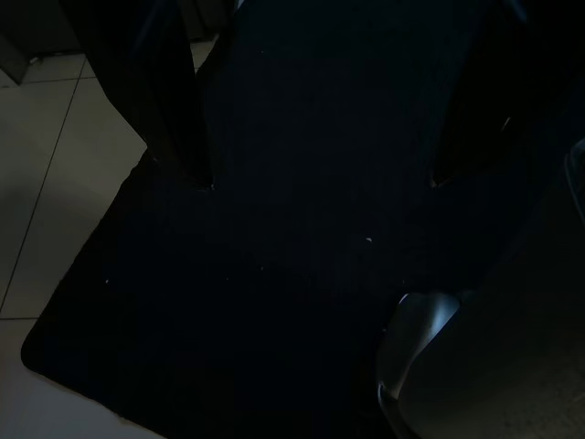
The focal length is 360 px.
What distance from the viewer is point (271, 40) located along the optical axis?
845 mm

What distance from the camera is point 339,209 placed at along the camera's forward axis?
0.67 metres

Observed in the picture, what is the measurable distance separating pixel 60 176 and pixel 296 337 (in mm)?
616

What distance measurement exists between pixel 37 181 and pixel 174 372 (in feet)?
1.74

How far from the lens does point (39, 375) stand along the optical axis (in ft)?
1.99

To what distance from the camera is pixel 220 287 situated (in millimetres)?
638

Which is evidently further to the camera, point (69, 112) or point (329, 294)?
point (69, 112)

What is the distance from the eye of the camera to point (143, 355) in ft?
2.02

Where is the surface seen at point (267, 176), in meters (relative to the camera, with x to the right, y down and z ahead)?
(-0.049, -0.095, 0.702)

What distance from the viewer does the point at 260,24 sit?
0.87 meters

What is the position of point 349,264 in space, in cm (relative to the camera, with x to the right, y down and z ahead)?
(9.9, 6.7, 62.6)

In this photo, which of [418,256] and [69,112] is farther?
[69,112]

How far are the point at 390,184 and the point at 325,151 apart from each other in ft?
0.46

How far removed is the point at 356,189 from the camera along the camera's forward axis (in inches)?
26.56

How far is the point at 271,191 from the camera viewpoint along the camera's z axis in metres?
0.69

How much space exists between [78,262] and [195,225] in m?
0.24

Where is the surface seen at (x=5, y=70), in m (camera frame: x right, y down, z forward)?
(-0.685, -0.370, 0.854)

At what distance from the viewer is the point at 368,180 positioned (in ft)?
2.22

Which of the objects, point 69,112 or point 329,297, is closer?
point 329,297

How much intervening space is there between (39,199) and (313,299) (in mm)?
623

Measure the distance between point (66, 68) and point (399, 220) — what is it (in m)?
0.86
